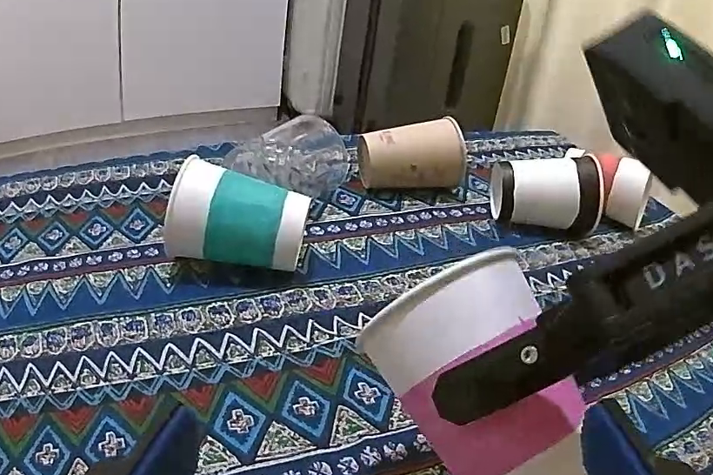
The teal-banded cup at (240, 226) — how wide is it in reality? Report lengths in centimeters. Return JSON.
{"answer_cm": 6.2}

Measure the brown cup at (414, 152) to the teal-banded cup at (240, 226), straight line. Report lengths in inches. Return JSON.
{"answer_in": 7.6}

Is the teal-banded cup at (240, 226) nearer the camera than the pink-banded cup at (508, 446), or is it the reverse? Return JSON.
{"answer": "pink-banded cup"}

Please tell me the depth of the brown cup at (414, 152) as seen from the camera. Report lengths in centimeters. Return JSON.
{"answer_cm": 47.3}

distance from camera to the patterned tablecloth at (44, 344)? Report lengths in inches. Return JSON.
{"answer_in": 11.1}

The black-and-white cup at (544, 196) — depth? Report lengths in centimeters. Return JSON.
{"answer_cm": 45.6}

